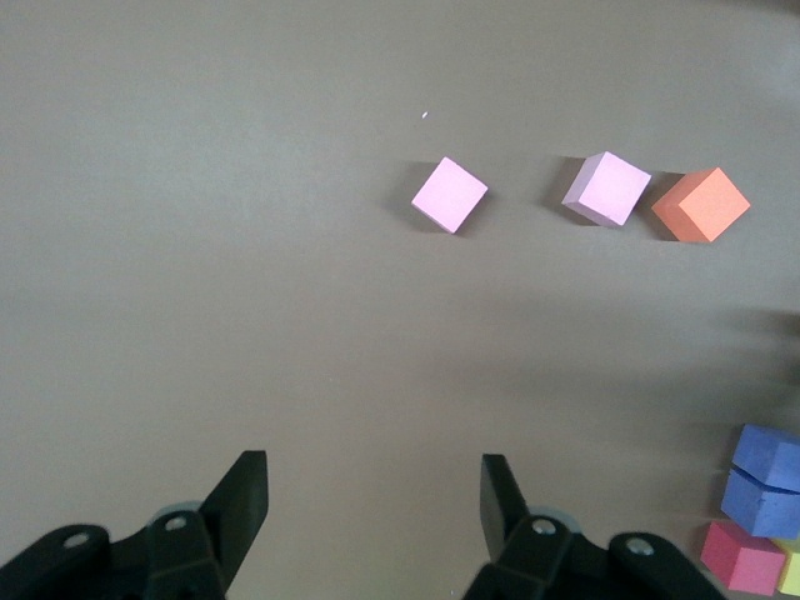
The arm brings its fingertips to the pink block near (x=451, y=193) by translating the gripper 2.5 inches to the right, 6.0 inches up and 15.4 inches forward.
